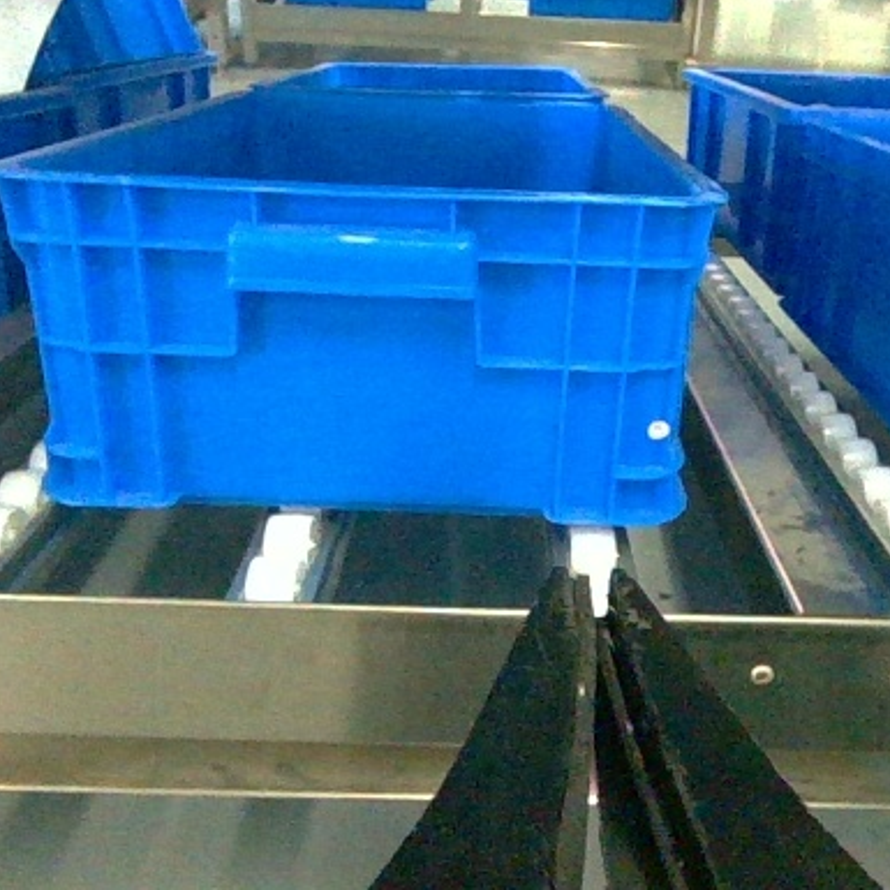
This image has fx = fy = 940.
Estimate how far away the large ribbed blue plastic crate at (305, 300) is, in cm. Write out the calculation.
Actual size ≈ 29.3 cm
Edge pixels: (31, 290), (689, 314)
Size in the image = √((689 − 31)² + (314 − 290)²) = 658 px
Distance from the camera = focal length × actual size ÷ size in the image = 940 × 29.3 ÷ 658 = 41.9 cm
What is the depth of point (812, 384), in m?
0.677
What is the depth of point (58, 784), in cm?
38.7
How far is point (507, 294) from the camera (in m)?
0.409
